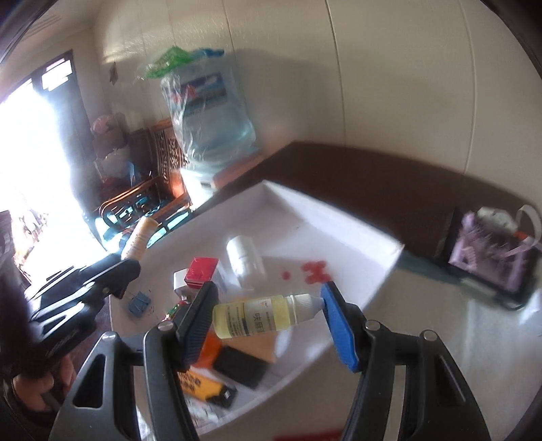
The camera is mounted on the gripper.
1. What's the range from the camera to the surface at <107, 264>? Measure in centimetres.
14.2 centimetres
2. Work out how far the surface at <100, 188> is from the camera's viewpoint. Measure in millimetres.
1681 millimetres
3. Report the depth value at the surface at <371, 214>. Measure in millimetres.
298 millimetres
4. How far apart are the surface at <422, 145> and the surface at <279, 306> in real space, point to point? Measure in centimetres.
58.8 centimetres
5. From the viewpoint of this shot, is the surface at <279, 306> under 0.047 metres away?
no
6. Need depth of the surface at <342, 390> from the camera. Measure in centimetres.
13.1 centimetres
